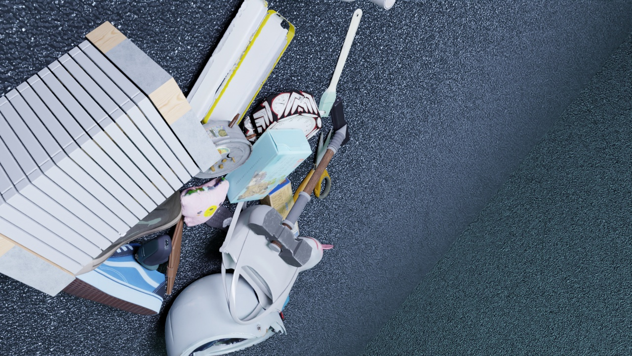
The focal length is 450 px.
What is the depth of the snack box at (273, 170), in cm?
78.8
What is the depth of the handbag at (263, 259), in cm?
85.6
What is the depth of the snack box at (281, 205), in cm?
97.0
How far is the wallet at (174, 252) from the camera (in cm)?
80.0
